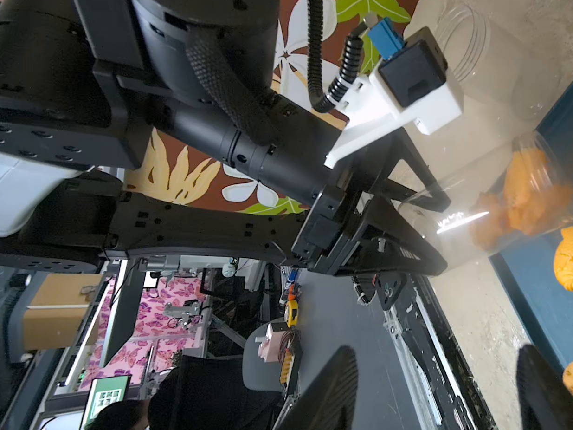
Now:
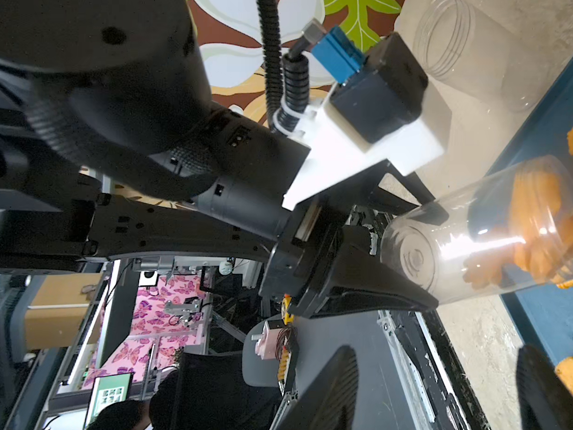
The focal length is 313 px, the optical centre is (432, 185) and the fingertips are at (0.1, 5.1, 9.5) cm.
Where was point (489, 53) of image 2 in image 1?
[501, 64]
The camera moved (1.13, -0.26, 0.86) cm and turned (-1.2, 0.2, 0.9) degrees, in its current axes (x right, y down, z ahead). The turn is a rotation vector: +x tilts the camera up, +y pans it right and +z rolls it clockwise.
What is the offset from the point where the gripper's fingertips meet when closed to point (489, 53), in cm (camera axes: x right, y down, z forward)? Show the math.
Same point in image 1: (501, 64)
Lens distortion: small, but non-square pixels can throw off triangulation
Estimated depth ≈ 26.1 cm
Right of the camera ≈ 4.7 cm
Down from the camera ≈ -10.3 cm
Offset = (right, down, depth) − fingertips = (4.7, -10.3, 26.1) − (0.1, 5.1, 9.5) = (4.6, -15.4, 16.6) cm
Between the fingers? no
